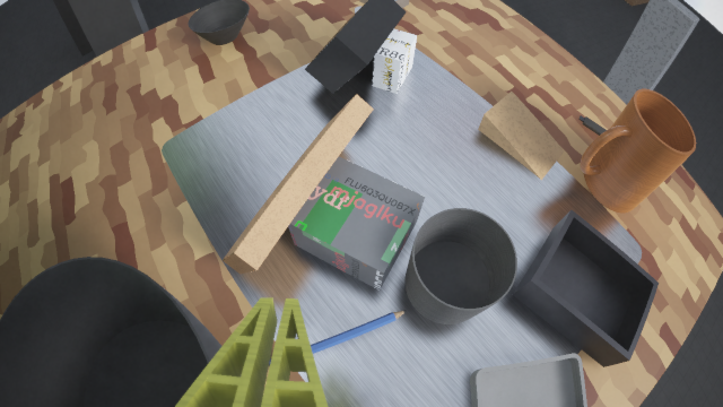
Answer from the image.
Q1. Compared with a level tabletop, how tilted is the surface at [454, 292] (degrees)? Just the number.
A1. 0

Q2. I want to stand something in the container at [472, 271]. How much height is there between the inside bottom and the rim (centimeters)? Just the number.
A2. 5.4

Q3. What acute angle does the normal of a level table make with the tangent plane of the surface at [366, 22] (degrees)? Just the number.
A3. 54

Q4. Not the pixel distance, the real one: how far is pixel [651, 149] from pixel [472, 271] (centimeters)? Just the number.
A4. 20.6

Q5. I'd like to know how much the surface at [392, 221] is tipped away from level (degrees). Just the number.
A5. 0

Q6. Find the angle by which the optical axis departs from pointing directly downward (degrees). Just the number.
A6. 30

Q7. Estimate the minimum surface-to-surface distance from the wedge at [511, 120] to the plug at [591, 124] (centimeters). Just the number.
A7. 6.5

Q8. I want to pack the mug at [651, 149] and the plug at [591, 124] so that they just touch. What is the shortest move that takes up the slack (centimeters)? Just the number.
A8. 2.4

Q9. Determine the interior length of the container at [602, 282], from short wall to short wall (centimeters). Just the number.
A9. 10.6

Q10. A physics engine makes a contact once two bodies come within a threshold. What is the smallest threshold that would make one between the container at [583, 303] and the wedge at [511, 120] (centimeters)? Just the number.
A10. 5.7

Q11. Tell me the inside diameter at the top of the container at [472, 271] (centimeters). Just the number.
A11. 7.7

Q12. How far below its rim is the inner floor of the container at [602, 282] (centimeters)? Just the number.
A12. 3.4

